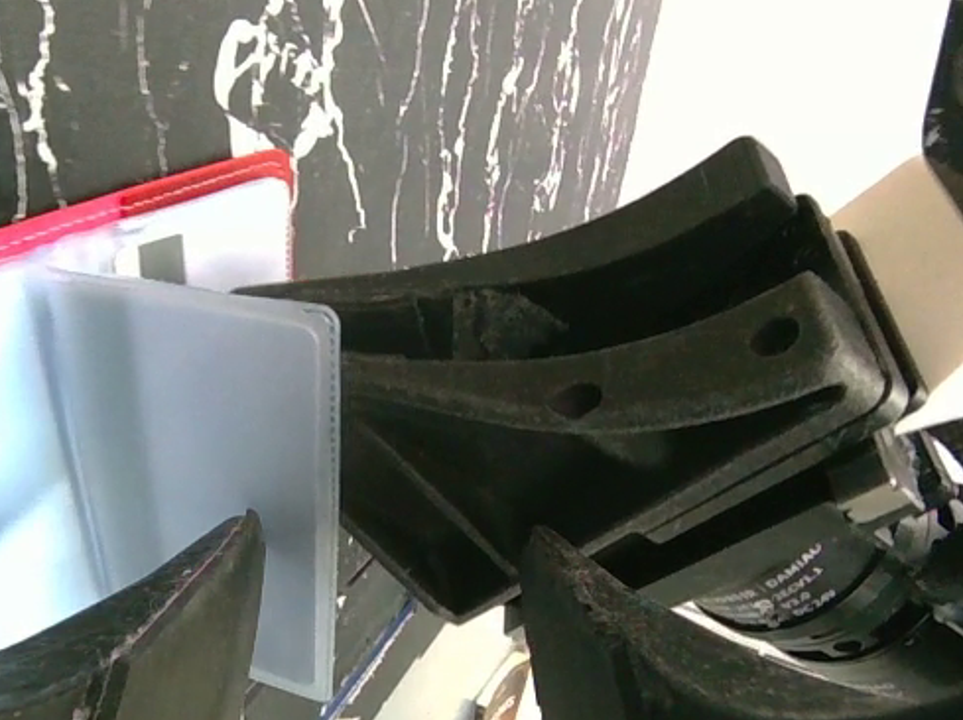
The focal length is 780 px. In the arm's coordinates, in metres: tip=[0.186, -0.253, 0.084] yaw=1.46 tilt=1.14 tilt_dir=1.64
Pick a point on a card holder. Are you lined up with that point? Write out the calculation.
Card holder: at (20, 421)
Going straight down, the gripper lands at: (101, 438)
Error right in the image ≈ -0.022 m
Error up in the image ≈ 0.024 m
Image right, in the arm's axes = (cos(yaw), sin(yaw)) = (cos(1.46), sin(1.46)) = (0.111, 0.994)
Image up, in the arm's axes = (-sin(yaw), cos(yaw)) = (-0.994, 0.111)
Move = error right × image right + error up × image up = -0.022 × (0.111, 0.994) + 0.024 × (-0.994, 0.111) = (-0.026, -0.019) m
Goal = tip + move = (0.186, -0.253) + (-0.026, -0.019) = (0.160, -0.272) m
Length of the move = √((-0.026)² + (-0.019)²) = 0.032 m
Lined up (within 0.02 m)? 0.032 ≥ 0.02, so no
